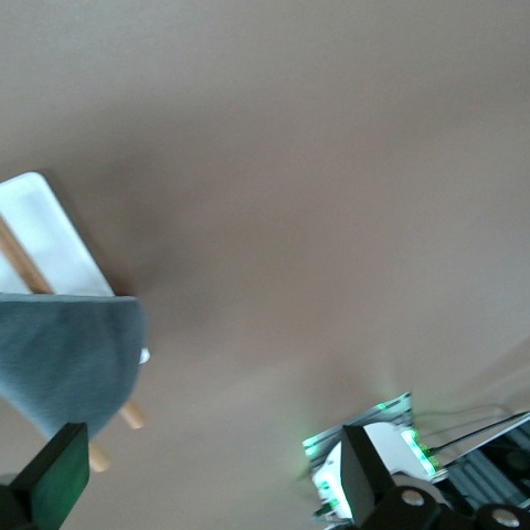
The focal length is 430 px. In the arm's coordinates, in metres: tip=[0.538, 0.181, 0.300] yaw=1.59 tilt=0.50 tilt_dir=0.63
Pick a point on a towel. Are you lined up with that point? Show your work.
Towel: at (60, 353)
Where the gripper would land: (138, 194)
Error right in the picture ≈ -0.083 m
Error up in the picture ≈ -0.077 m
Picture right, in the arm's axes = (cos(yaw), sin(yaw)) = (cos(1.59), sin(1.59)) = (-0.019, 1.000)
Picture up, in the arm's axes = (-sin(yaw), cos(yaw)) = (-1.000, -0.019)
Move = error right · picture right + error up · picture up = -0.083 · (-0.019, 1.000) + (-0.077) · (-1.000, -0.019) = (0.079, -0.082) m
Target = tip + move = (0.538, 0.181) + (0.079, -0.082) = (0.617, 0.099) m
Distance to move = √(0.079² + (-0.082)²) = 0.114 m
Lined up (within 0.02 m)? 0.114 ≥ 0.02, so no
